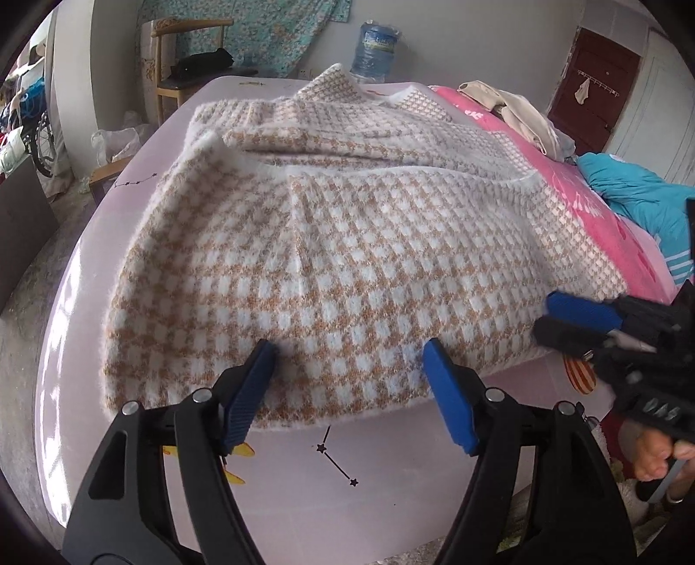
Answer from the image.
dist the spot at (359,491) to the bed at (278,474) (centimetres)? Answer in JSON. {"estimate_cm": 3.9}
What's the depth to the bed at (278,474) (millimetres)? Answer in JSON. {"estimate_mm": 94}
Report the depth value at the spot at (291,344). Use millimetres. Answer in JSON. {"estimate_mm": 111}
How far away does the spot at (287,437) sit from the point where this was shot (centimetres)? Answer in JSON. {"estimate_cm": 10.5}
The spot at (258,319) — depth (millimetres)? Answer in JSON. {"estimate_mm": 115}
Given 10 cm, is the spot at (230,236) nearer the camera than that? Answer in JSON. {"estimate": false}
